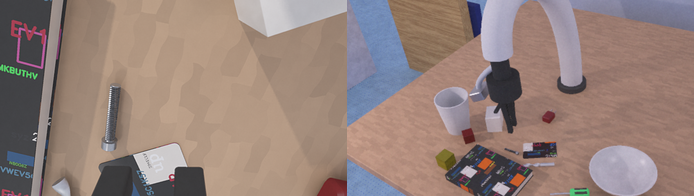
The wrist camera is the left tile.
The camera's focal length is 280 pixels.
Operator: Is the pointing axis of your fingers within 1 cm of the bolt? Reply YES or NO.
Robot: NO
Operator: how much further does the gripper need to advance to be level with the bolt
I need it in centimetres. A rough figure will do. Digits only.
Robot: 5
